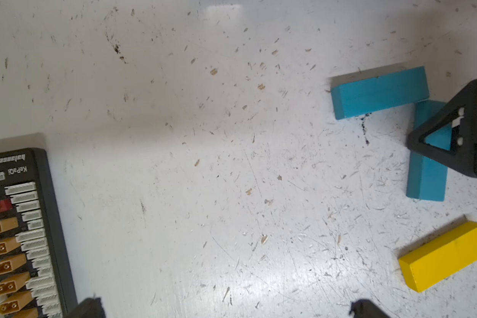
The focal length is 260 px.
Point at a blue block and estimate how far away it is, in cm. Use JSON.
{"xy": [395, 89], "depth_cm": 23.9}
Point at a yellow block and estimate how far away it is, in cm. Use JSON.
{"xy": [461, 247], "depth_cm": 25.9}
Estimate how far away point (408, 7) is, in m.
0.256
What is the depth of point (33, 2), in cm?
21.1
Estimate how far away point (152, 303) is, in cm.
23.0
